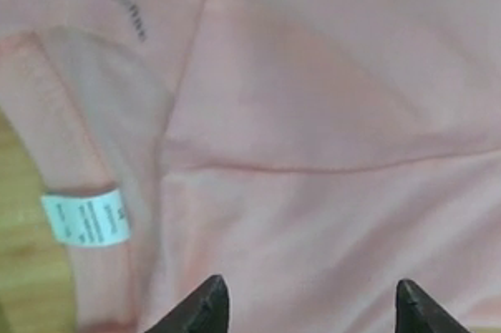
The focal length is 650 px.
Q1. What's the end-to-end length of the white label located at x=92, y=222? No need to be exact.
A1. around 0.03 metres

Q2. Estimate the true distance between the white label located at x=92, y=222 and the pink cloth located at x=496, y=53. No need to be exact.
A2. around 0.19 metres

